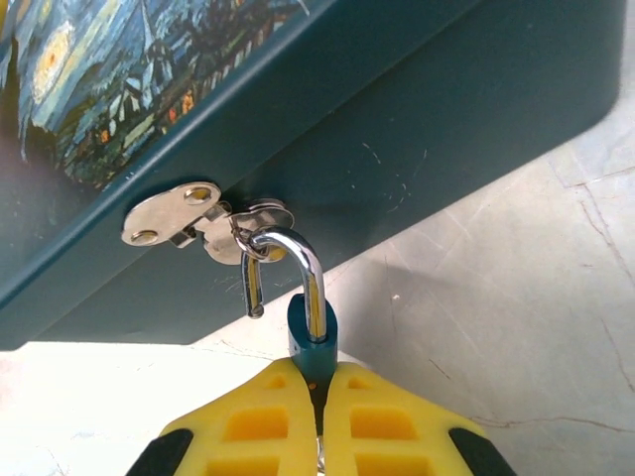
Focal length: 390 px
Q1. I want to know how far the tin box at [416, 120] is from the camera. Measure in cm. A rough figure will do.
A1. 7

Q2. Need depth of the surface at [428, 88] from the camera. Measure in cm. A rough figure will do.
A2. 7

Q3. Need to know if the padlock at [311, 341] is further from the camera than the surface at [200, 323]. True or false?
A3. false

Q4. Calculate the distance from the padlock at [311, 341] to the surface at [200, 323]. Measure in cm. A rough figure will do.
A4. 6

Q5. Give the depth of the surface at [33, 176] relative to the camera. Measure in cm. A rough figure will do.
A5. 8

